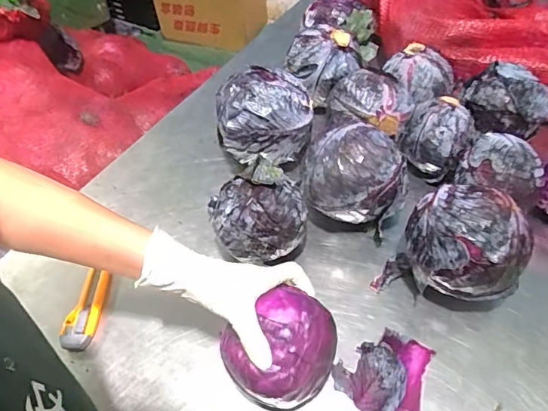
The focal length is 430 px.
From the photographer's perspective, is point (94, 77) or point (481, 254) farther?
point (94, 77)

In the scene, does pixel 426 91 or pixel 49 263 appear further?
pixel 426 91

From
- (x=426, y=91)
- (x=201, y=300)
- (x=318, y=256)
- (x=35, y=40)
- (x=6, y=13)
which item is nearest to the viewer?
(x=201, y=300)

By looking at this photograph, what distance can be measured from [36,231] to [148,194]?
314 mm

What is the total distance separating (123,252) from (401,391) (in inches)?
12.27

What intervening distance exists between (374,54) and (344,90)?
24.4 centimetres

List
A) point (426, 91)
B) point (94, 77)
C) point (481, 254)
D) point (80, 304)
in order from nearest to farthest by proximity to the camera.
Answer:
point (481, 254) → point (80, 304) → point (426, 91) → point (94, 77)

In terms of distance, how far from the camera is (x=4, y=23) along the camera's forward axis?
40.17 inches

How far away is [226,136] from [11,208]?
1.068 ft

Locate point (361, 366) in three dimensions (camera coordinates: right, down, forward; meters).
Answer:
(0.100, 0.182, 0.486)

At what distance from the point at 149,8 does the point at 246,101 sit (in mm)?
2068

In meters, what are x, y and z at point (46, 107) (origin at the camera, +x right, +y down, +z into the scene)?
(-0.472, -0.203, 0.886)

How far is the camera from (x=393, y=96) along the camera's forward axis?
2.112 feet

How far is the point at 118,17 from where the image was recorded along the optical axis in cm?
241.5

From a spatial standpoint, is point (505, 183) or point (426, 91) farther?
point (426, 91)

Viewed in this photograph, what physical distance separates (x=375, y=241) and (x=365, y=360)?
7.24 inches

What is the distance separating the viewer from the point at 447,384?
0.48m

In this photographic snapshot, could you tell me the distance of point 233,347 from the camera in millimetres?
419

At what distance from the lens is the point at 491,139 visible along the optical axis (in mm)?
588

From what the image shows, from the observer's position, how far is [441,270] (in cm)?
48.9

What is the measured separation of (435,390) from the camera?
1.560 feet

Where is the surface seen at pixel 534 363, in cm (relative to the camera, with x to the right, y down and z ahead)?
(30.1, 18.2, 49.4)

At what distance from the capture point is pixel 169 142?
0.76m
